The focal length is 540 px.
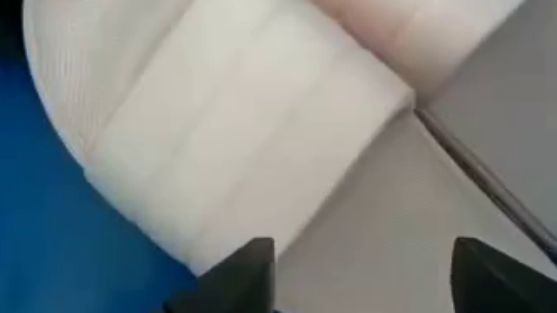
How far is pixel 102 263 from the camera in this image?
0.232 m

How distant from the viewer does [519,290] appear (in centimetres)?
7.6

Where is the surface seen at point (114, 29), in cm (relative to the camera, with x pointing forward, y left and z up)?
(19.5, 5.7, 4.5)

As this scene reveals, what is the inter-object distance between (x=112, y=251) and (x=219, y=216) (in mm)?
80

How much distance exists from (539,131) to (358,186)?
0.309ft

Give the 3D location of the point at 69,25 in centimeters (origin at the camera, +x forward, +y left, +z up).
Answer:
(19.7, 7.4, 4.6)

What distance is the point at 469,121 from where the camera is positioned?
0.221 meters

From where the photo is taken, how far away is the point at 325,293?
18.3cm

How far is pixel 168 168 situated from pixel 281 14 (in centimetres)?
6.3

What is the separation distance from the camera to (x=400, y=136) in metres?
0.190

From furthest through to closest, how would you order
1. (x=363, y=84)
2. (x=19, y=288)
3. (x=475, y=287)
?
(x=19, y=288) → (x=363, y=84) → (x=475, y=287)

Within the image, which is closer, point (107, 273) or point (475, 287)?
point (475, 287)

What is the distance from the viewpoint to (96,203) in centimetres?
23.9

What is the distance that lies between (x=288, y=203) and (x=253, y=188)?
1.2 centimetres

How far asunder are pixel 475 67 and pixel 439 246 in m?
0.079

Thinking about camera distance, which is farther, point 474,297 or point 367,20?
point 367,20

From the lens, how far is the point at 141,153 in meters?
0.188

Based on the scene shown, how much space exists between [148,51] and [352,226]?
0.306 ft

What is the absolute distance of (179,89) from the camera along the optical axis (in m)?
0.178

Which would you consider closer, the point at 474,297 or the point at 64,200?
the point at 474,297

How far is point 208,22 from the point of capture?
0.577ft

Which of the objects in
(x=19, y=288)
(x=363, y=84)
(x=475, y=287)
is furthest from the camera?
(x=19, y=288)

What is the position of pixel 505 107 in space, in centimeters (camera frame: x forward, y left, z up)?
(22.2, -9.6, 2.0)
